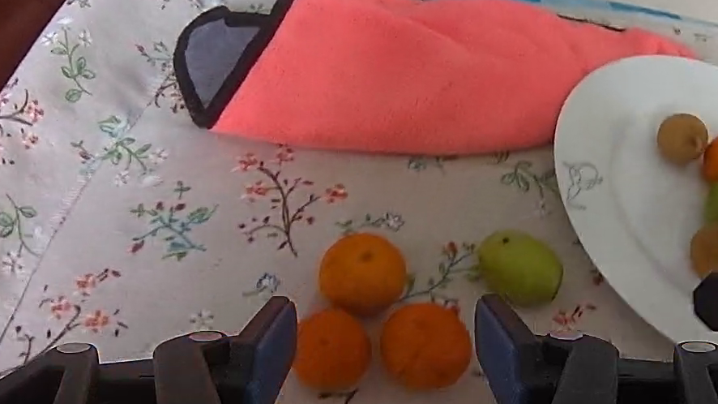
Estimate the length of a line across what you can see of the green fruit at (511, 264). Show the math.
Real size ~ 3.8 cm
Edge pixels: (476, 248), (559, 287)
Apparent size = sqrt((559 - 476)**2 + (287 - 248)**2) = 92 px
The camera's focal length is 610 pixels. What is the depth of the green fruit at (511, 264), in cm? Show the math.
Depth = focal length * real size / apparent size = 610 * 3.8 / 92 = 25.2 cm
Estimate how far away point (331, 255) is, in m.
0.232
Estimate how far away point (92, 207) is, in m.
0.265
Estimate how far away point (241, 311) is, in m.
0.233
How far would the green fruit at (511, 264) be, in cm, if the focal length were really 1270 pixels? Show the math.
Depth = focal length * real size / apparent size = 1270 * 3.8 / 92 = 52.5 cm
